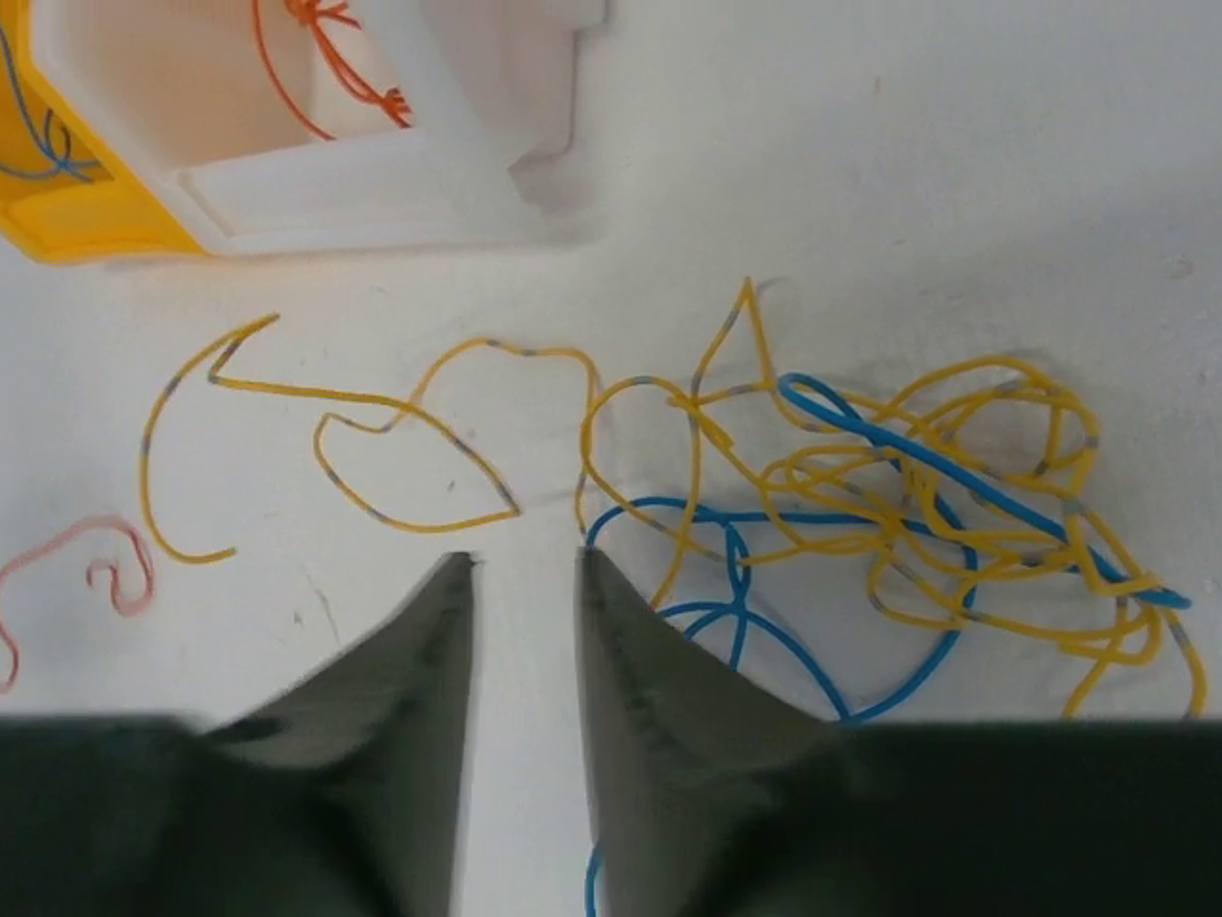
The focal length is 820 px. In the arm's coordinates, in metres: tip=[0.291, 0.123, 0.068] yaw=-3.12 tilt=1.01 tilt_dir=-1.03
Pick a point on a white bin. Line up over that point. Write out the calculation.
White bin: pixel (153, 65)
Where the gripper would land: (665, 521)
Error right in the picture: about -0.122 m
Error up in the picture: about 0.117 m
Picture right, in the arm's axes = (cos(yaw), sin(yaw)) = (cos(-3.12), sin(-3.12)) = (-1.000, -0.022)
Picture up, in the arm's axes = (-sin(yaw), cos(yaw)) = (0.022, -1.000)
Move = error right * picture right + error up * picture up = -0.122 * (-1.000, -0.022) + 0.117 * (0.022, -1.000) = (0.125, -0.114) m
New position = tip + move = (0.291, 0.123) + (0.125, -0.114) = (0.416, 0.009) m
Length of the move = sqrt(0.125^2 + (-0.114)^2) = 0.169 m
Lined up to begin with (within 0.02 m)? 0.169 >= 0.02, so no
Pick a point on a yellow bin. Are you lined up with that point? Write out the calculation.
Yellow bin: pixel (69, 218)
Where the gripper would land: (665, 521)
Error right in the picture: about -0.200 m
Error up in the picture: about 0.090 m
Picture right, in the arm's axes = (cos(yaw), sin(yaw)) = (cos(-3.12), sin(-3.12)) = (-1.000, -0.022)
Picture up, in the arm's axes = (-sin(yaw), cos(yaw)) = (0.022, -1.000)
Move = error right * picture right + error up * picture up = -0.200 * (-1.000, -0.022) + 0.090 * (0.022, -1.000) = (0.202, -0.086) m
New position = tip + move = (0.291, 0.123) + (0.202, -0.086) = (0.493, 0.037) m
Length of the move = sqrt(0.202^2 + (-0.086)^2) = 0.220 m
Lined up (within 0.02 m)? 0.220 >= 0.02, so no
